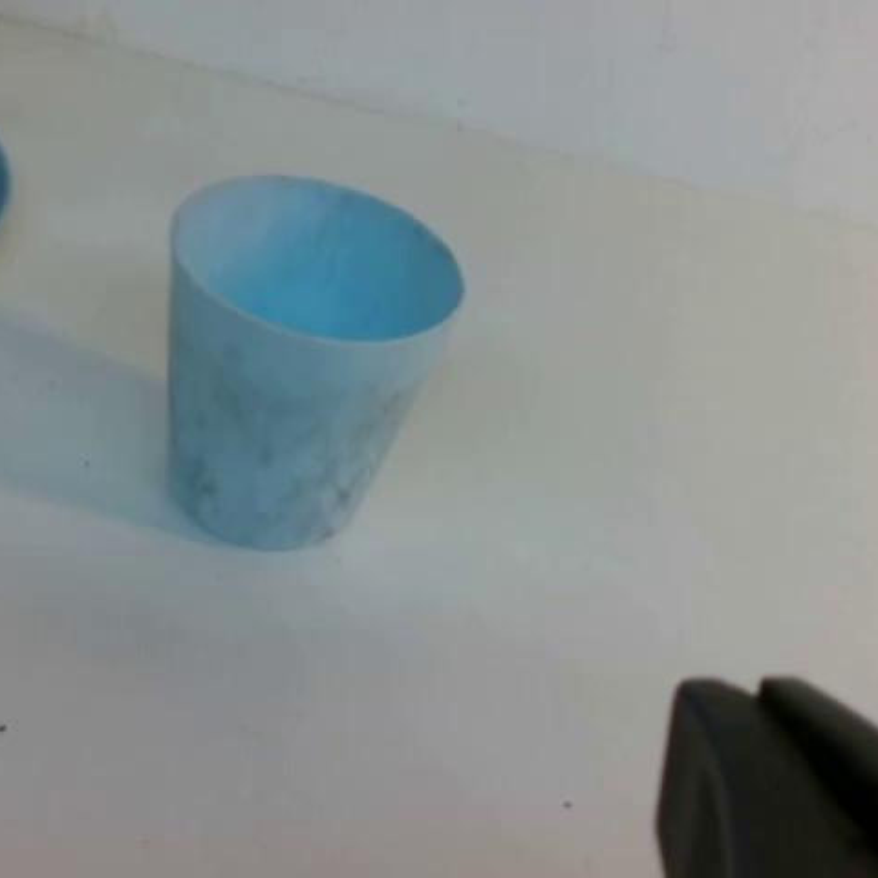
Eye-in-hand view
Q: How much jaw opening does the light blue cup require? Roughly is fine.
A: 0.07 metres
Q: Please report the distance between the lens and the light blue cup. Roughly is fine.
A: 0.26 metres
Q: What is the length of the light blue cup at its widest or tallest, whichever is longer? Roughly is fine.
A: 0.10 metres
